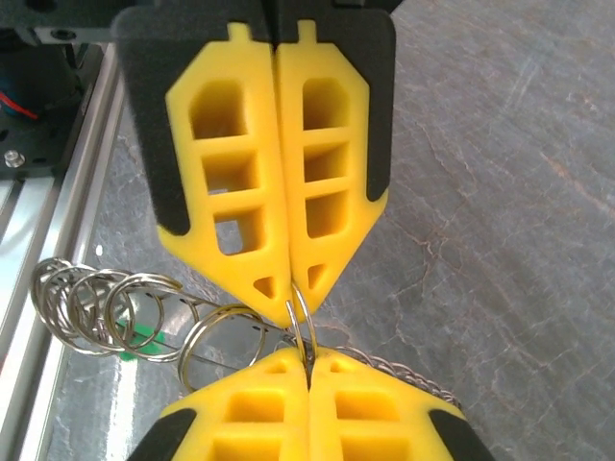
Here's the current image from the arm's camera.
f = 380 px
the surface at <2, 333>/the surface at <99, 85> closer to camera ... the surface at <2, 333>
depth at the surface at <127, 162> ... 31.7 centimeters
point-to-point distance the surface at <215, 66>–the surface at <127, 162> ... 28.8 centimeters
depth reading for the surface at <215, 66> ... 6.6 centimeters
